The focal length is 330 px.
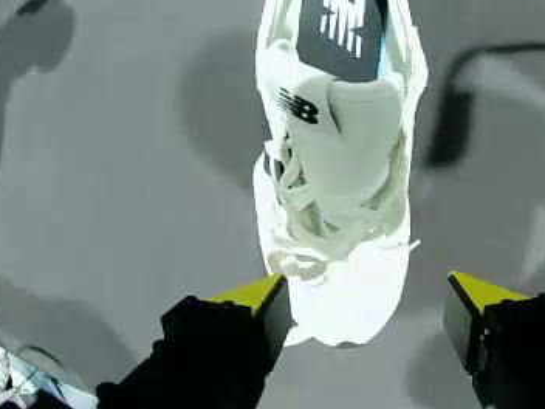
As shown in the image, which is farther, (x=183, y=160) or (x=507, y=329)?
(x=183, y=160)

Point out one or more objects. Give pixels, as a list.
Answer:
- black insole (341, 19)

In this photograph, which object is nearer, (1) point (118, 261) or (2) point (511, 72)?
(2) point (511, 72)

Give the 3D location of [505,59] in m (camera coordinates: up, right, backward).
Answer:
(0.119, 0.188, -0.201)

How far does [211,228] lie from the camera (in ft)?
0.89

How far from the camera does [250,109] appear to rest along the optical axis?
249 mm

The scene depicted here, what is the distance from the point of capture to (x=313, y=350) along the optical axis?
27.5 cm

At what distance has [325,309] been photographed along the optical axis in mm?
201

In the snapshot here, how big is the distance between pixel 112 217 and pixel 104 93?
11.3 cm

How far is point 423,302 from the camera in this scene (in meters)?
0.25

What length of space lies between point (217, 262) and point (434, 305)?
188 mm

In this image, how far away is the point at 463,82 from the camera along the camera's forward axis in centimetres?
21.3

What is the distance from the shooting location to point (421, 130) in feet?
0.75

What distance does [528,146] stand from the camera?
8.28 inches

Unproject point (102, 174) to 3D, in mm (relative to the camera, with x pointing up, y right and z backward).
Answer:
(22, -166, -286)

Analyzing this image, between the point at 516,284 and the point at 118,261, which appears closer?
the point at 516,284

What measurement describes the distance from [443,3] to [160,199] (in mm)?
291

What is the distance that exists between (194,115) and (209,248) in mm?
109
